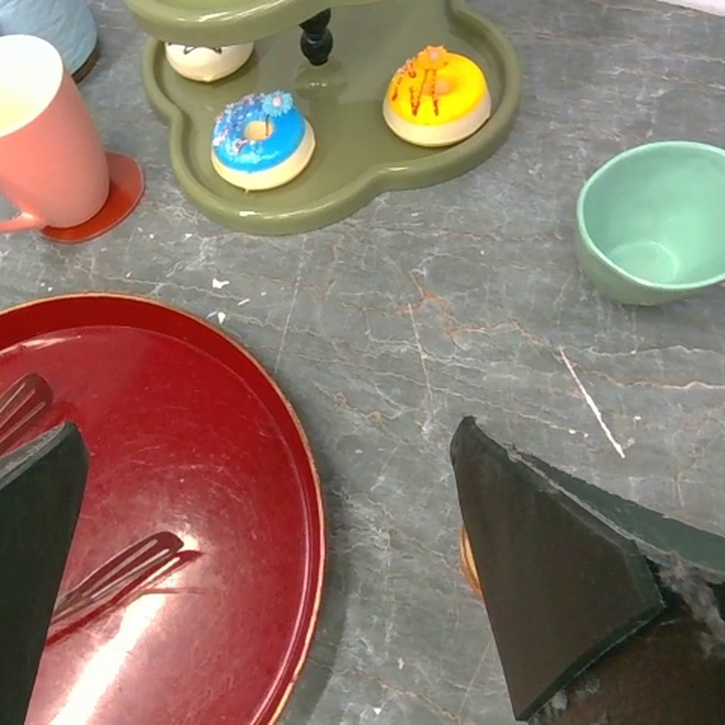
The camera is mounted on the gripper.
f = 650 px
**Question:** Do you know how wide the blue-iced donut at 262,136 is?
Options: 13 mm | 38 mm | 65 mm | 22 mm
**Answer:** 65 mm

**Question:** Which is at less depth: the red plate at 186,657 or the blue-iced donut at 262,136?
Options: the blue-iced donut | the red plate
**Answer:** the red plate

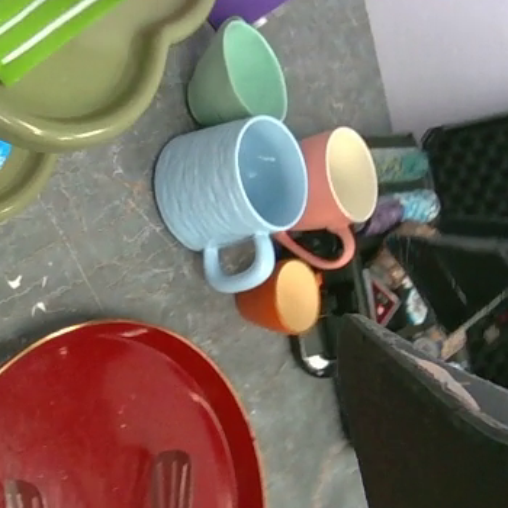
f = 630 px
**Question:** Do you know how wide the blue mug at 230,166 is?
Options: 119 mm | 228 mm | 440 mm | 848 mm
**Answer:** 119 mm

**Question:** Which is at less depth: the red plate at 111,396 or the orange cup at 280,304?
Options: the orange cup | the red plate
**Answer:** the red plate

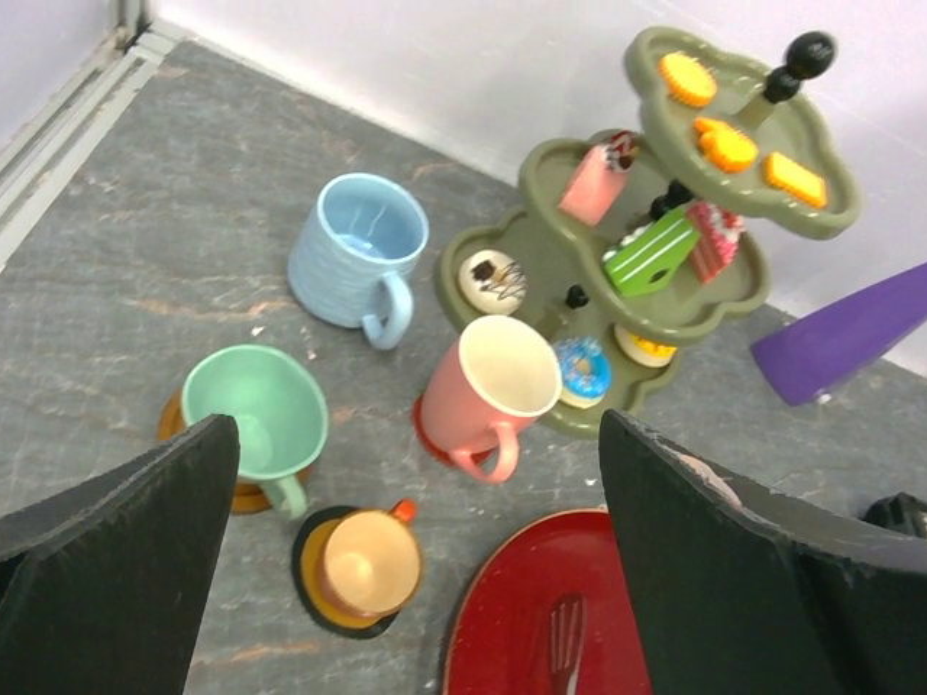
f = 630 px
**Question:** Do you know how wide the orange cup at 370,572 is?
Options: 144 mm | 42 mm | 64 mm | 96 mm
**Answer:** 64 mm

